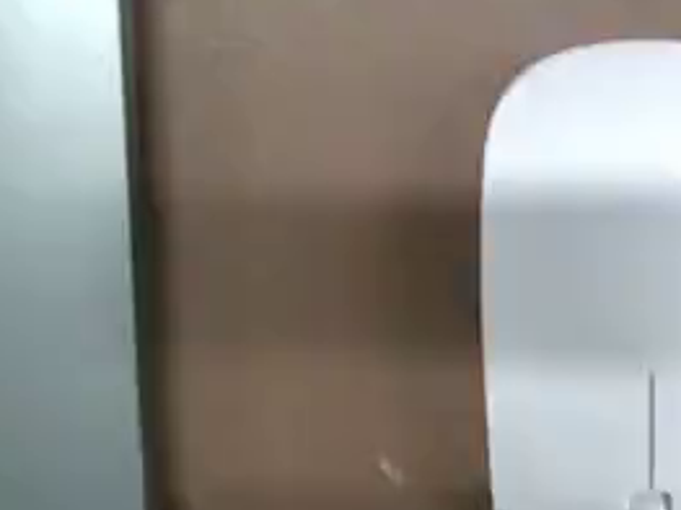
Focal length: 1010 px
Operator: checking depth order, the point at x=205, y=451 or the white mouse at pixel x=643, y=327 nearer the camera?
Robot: The white mouse at pixel x=643, y=327.
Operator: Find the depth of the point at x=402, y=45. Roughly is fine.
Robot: About 185 millimetres.
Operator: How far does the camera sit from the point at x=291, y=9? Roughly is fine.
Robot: About 188 millimetres.
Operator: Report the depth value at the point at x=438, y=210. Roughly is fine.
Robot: About 189 millimetres.
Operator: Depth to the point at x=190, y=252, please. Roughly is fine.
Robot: About 198 millimetres.
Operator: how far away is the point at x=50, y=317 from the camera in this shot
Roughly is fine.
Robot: About 196 millimetres.
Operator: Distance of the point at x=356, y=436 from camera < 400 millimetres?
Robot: Yes.
